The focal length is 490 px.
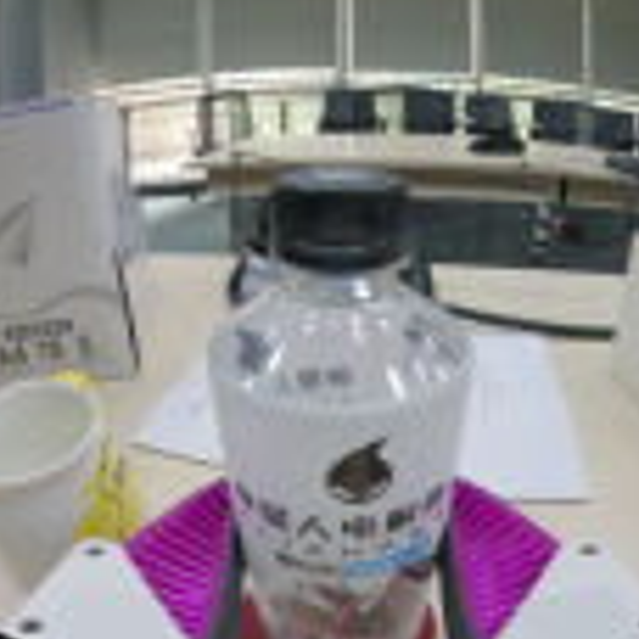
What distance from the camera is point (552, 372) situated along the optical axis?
0.370 metres

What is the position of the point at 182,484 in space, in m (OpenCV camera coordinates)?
(-0.084, 0.101, 0.279)

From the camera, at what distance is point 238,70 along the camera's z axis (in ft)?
14.653

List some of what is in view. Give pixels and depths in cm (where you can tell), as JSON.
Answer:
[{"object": "white paper cup", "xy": [30, 468]}, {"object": "clear plastic water bottle", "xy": [333, 451]}, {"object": "desk", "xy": [602, 445], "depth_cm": 28.7}]

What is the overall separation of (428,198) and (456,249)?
23.2cm

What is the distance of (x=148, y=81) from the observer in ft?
14.703

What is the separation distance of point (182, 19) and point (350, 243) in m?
5.303

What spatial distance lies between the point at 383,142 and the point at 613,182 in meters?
0.980

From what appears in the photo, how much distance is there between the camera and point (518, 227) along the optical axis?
5.490 feet

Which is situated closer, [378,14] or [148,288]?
[148,288]

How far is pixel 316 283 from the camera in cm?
9.5

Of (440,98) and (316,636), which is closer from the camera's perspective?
(316,636)

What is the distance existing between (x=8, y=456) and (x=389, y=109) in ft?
15.672

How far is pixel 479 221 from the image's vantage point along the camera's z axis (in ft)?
5.503

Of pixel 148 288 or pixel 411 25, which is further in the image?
pixel 411 25

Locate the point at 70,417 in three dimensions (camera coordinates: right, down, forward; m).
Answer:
(-0.129, 0.052, 0.227)

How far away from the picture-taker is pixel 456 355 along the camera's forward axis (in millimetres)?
95

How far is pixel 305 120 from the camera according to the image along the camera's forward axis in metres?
4.687
